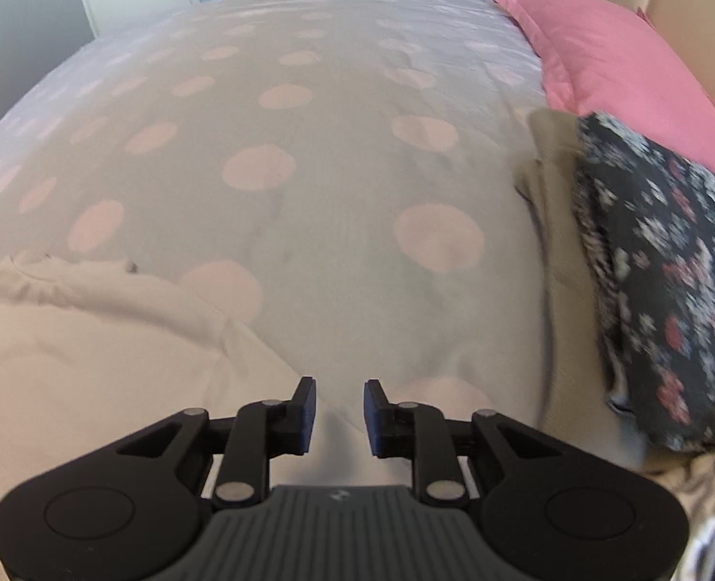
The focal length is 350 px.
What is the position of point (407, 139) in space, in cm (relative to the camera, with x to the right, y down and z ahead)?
(5.4, -16.1, 35.6)

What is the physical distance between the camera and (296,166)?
13.00 inches

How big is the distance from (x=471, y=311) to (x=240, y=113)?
0.36 meters

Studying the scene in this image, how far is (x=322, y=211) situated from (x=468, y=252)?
0.12m

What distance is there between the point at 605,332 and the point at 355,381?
0.16 metres

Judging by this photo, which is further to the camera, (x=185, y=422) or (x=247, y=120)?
(x=247, y=120)

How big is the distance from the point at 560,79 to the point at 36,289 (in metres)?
0.77

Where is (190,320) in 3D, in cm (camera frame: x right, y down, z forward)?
(-11.6, 2.0, 23.1)

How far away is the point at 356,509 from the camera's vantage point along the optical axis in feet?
0.17

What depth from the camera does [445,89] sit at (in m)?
0.43

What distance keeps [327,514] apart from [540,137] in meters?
0.32

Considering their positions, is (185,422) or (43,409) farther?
(43,409)

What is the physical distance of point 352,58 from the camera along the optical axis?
485mm

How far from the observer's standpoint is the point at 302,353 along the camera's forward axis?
9.02 inches

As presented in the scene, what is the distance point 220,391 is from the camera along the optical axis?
0.21 meters

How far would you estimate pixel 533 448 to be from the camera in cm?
7.0

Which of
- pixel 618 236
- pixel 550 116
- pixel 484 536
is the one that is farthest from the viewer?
pixel 550 116

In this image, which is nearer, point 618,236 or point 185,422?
point 185,422

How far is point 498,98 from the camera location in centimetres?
42.2

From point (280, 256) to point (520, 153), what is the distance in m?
0.28

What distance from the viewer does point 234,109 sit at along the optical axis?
40.0 centimetres

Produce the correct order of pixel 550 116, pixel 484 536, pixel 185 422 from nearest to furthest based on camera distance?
pixel 484 536, pixel 185 422, pixel 550 116

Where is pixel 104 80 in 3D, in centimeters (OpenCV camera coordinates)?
(-54.9, -47.3, 54.1)
